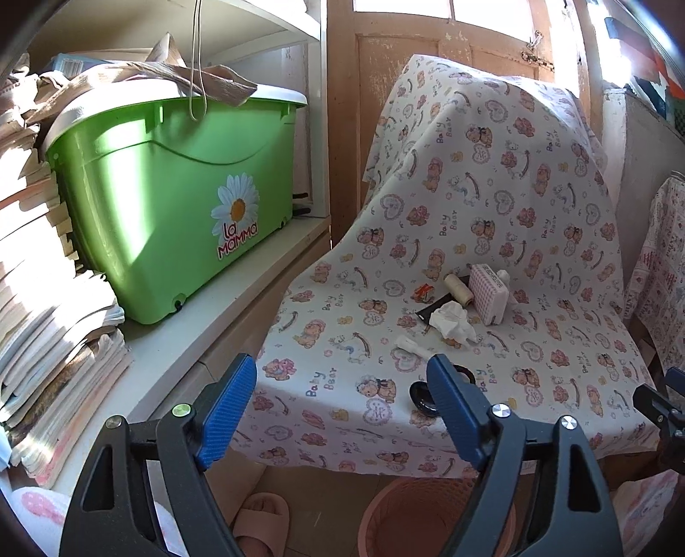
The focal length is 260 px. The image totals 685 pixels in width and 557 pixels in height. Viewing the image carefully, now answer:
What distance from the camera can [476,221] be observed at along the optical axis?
323 mm

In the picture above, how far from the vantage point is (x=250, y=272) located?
37.4cm

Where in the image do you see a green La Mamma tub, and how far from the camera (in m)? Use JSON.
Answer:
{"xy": [171, 206], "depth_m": 0.235}

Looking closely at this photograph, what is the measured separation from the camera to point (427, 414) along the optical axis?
0.20m

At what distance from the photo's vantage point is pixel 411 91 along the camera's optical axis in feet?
1.27

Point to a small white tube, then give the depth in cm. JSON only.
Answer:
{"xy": [412, 346], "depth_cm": 26.6}

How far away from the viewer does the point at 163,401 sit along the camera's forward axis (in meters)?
0.21

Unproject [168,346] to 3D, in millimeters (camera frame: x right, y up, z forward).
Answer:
(-193, -68, 243)

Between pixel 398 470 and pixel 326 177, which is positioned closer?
pixel 398 470

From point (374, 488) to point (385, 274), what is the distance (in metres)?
0.47

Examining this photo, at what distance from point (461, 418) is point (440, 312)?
23.7 cm

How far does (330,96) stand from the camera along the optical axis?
1.861ft

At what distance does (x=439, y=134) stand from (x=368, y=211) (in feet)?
0.47

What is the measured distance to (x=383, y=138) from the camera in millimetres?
474

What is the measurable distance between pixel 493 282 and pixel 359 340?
18.1 cm

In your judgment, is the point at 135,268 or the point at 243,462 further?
the point at 243,462

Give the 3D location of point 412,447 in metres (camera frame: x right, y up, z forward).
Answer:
(0.077, -0.174, 0.237)

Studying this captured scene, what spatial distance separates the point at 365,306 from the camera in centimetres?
33.8

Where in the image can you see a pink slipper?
(257, 519)

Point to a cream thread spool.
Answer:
(458, 288)

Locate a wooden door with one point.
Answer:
[412,40]
